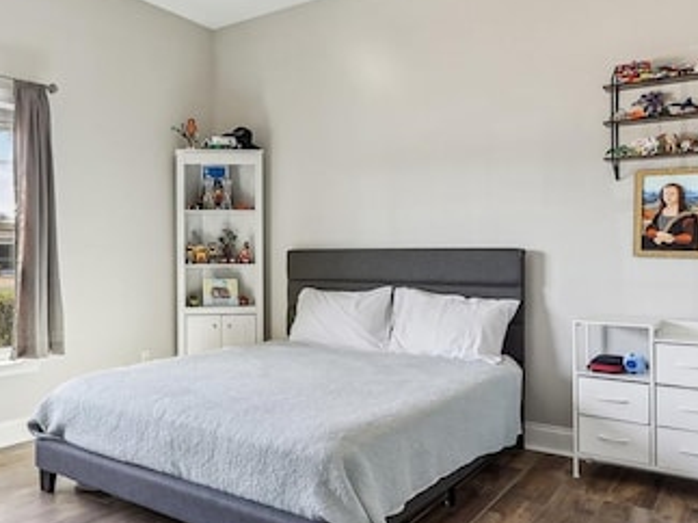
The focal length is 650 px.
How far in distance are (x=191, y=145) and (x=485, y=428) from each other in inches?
117

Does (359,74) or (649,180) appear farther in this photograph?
(359,74)

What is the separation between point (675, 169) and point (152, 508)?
3.03 meters

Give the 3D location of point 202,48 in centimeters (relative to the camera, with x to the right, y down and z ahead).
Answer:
(-121, -173, 510)

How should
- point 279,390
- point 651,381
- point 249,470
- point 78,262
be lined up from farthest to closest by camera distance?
point 78,262 > point 651,381 > point 279,390 > point 249,470

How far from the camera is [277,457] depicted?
225cm

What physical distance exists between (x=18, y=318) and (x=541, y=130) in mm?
3233

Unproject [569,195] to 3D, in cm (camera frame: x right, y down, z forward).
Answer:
(119, -37, 394)

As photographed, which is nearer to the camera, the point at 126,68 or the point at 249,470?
the point at 249,470

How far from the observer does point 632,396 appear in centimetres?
346

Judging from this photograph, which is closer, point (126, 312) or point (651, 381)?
point (651, 381)

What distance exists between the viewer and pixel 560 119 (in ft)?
13.0

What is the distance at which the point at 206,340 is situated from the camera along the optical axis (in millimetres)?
4718

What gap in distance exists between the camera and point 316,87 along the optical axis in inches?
187

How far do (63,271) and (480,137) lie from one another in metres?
2.75

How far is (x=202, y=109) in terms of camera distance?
5100 mm

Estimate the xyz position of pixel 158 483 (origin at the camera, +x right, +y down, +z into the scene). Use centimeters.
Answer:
(-77, 89, 252)

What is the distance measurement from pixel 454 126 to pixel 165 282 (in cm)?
231

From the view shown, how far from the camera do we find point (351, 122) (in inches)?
182

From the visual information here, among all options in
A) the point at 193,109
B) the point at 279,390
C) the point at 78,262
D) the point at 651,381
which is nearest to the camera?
the point at 279,390

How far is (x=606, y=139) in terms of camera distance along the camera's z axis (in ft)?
12.6

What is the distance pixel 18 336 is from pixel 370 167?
2.55 meters

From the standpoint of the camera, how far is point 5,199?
3.63 metres
